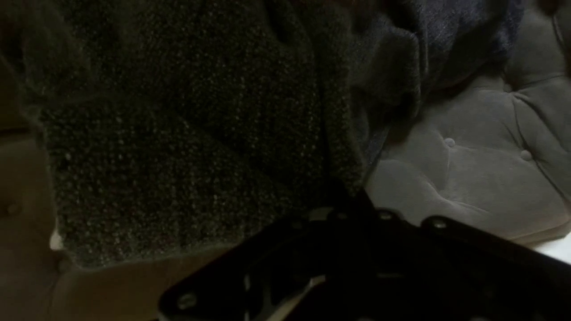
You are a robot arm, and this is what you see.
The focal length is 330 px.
> Find the depth of the point at (x=543, y=127). A rough figure will do.
23 inches.
> Check the photo: how much farther is the point at (x=408, y=111) than the point at (x=101, y=289)? A rough figure will do.
6 inches.
> From where this photo was taken, how far away is the point at (x=544, y=228)? A rough figure will do.
25 inches.
> What distance separates the point at (x=501, y=154) from the camera? A rough figure will do.
25 inches.
> What depth would a depth sensor at the camera report for the point at (x=528, y=212)? A rough figure will do.
24 inches.
> Where along the depth axis is the point at (x=510, y=96), counting from the camera? A rough figure will do.
26 inches.
